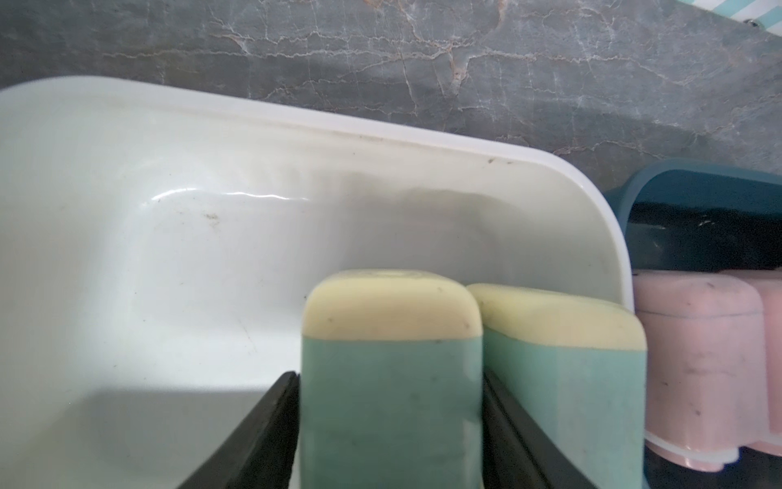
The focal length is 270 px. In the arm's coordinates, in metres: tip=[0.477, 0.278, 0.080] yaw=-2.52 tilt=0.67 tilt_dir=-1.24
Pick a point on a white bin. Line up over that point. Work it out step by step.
White bin: pixel (168, 203)
Where the gripper would land: (386, 392)
Error right in the picture ≈ -0.104 m
Error up in the picture ≈ 0.073 m
Picture right, in the arm's axes = (cos(yaw), sin(yaw)) = (cos(-2.52), sin(-2.52)) = (-0.813, -0.582)
Picture up, in the arm's axes = (-sin(yaw), cos(yaw)) = (0.582, -0.813)
Move = error right × picture right + error up × picture up = -0.104 × (-0.813, -0.582) + 0.073 × (0.582, -0.813) = (0.127, 0.001) m
Goal = tip + move = (0.477, 0.278) + (0.127, 0.001) = (0.604, 0.279) m
Length of the move = √(0.127² + 0.001²) = 0.127 m
Lined up before the move (within 0.02 m)? 0.127 ≥ 0.02, so no
